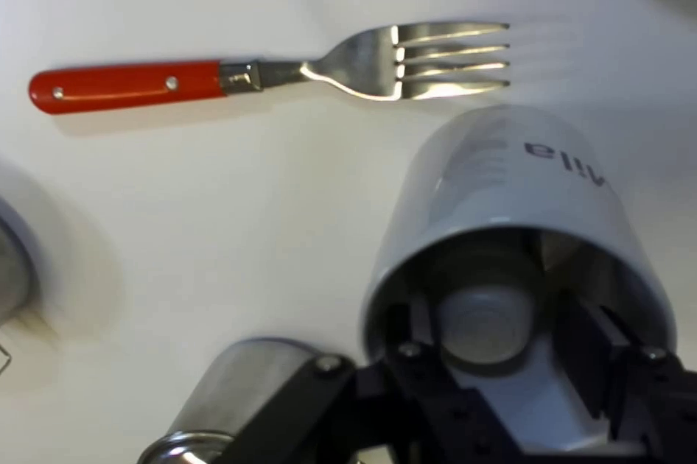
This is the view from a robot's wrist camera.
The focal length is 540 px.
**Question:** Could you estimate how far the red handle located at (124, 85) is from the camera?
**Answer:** About 213 mm from the camera.

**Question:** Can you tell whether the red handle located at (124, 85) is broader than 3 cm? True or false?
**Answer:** false

